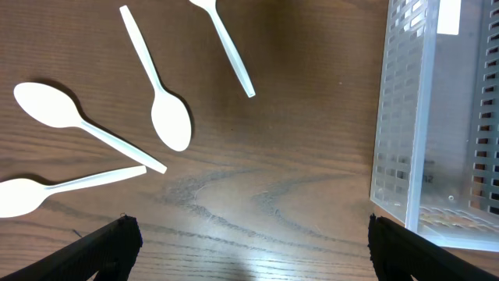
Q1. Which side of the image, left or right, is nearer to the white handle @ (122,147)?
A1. left

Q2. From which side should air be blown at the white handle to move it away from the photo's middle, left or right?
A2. right

